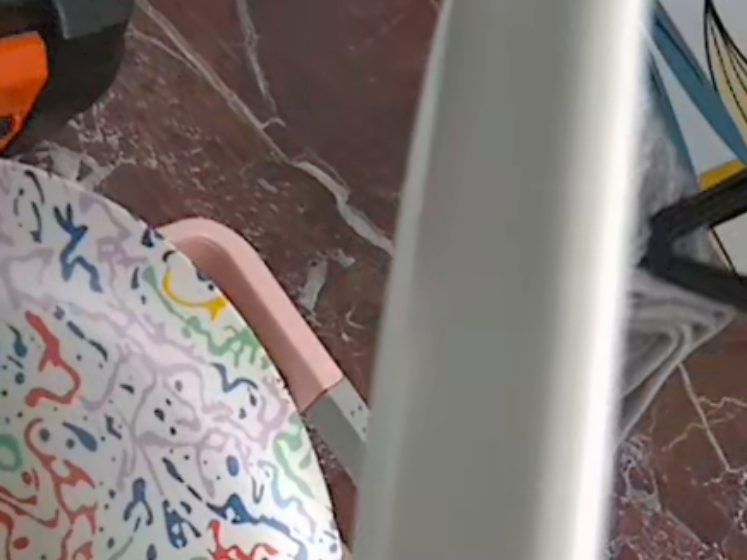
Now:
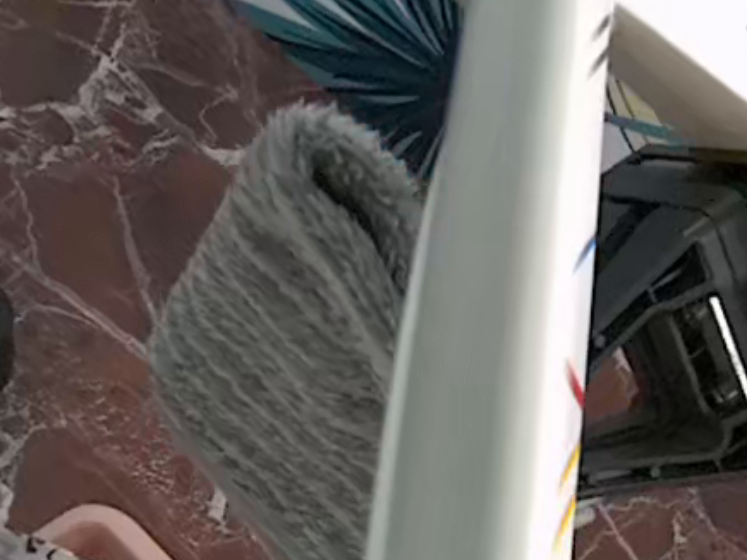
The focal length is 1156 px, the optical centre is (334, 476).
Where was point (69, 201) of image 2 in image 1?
out of view
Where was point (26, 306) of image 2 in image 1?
[131, 23]
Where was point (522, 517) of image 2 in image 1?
moved
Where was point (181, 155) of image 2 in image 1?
out of view
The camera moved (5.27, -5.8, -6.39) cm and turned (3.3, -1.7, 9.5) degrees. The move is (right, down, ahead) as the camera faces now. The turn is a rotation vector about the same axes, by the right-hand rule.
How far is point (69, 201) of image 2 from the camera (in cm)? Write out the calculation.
Same point in image 1: out of view, so can't triangulate
Depth by eye ≈ 65.5 cm
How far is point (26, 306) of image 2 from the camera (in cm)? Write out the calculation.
Same point in image 1: (131, 23)
Lens distortion: small, but non-square pixels can throw off triangulation
Depth by eye ≈ 59.3 cm
